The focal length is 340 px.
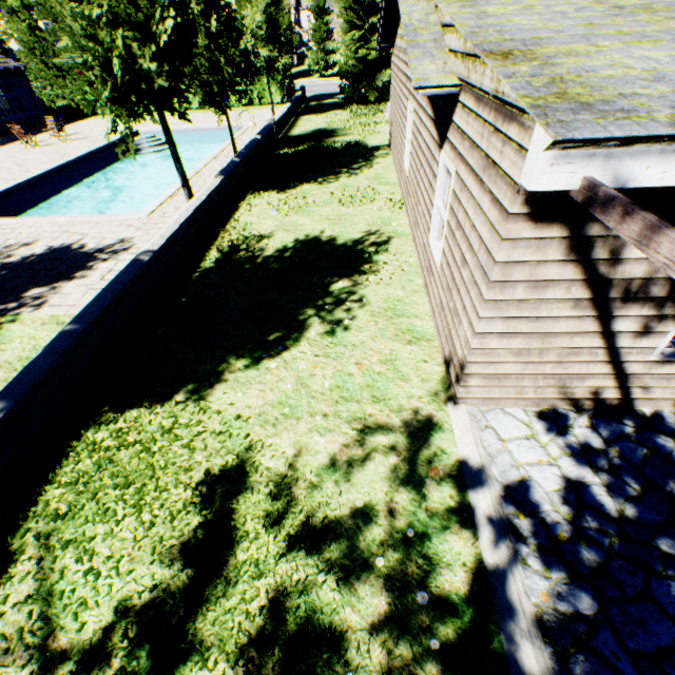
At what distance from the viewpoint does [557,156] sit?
232cm

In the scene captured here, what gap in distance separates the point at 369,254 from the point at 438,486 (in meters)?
5.62

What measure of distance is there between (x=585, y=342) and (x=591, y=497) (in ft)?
5.75

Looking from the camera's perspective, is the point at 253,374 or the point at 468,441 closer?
the point at 468,441

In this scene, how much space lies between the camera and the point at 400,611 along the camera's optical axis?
3.17 meters

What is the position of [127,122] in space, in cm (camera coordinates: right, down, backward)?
(-531, -542, -852)

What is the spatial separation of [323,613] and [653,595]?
309cm

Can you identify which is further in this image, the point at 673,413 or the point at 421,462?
the point at 673,413

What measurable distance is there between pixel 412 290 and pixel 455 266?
2325 millimetres

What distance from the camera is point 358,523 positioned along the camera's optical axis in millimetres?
3750

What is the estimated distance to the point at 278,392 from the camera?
519 centimetres

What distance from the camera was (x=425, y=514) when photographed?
3.78m

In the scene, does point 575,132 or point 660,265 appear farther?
point 575,132

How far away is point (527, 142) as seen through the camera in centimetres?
260

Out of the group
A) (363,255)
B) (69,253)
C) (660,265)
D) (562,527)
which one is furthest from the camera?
(69,253)

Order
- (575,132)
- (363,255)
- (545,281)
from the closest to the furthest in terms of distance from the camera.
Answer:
(575,132) < (545,281) < (363,255)

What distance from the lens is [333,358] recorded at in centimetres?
568

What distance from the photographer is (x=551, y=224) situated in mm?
2982

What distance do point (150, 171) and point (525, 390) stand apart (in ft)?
79.1

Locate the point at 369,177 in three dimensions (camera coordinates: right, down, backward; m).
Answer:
(1.19, -5.91, -12.48)

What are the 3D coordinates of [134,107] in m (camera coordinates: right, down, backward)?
(-5.10, -5.79, -8.48)

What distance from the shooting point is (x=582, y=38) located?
11.8ft

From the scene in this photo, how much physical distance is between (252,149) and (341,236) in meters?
7.92
